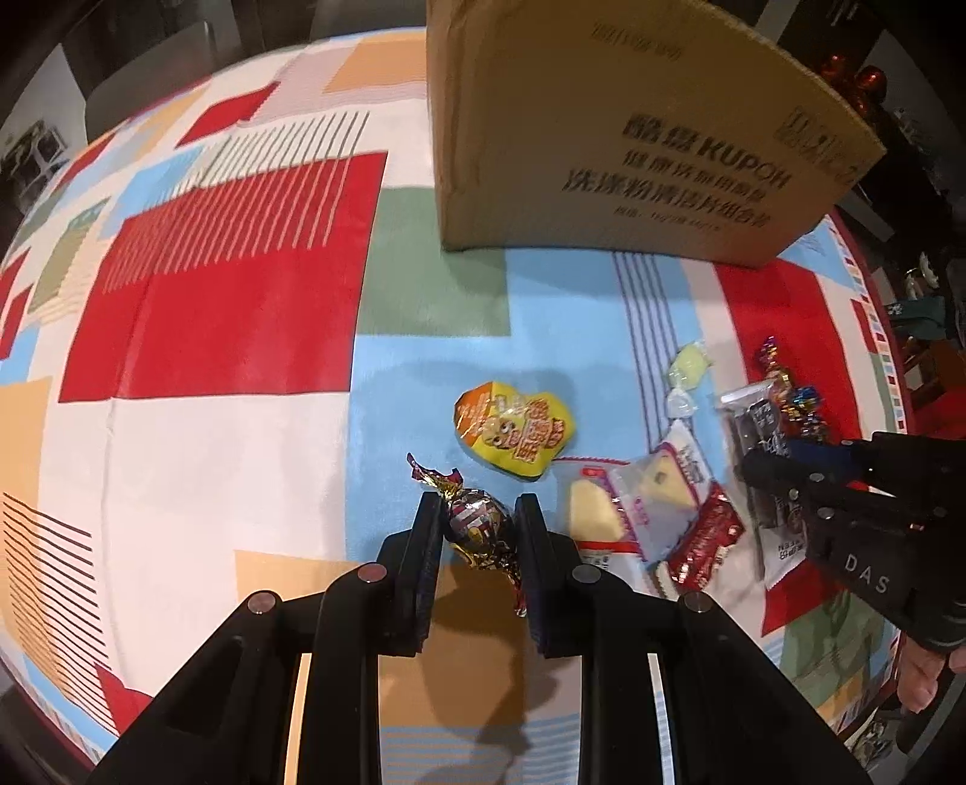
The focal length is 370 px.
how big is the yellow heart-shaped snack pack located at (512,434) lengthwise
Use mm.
46 mm.

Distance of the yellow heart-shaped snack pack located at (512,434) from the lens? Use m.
0.141 m.

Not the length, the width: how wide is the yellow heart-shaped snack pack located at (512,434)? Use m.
0.031 m.

